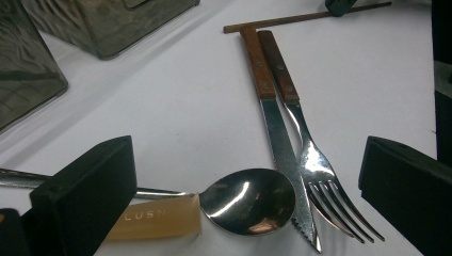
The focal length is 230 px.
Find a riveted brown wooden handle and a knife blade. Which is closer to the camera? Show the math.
Riveted brown wooden handle: at (261, 72), depth ~ 19.2 cm
Knife blade: at (286, 162), depth ~ 14.6 cm
Compare the depths: 14.6 < 19.2
Answer: knife blade
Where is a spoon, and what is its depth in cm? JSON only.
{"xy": [246, 202], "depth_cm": 12.2}
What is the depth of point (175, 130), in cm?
16.2
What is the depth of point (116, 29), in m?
0.196
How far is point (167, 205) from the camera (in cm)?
11.4
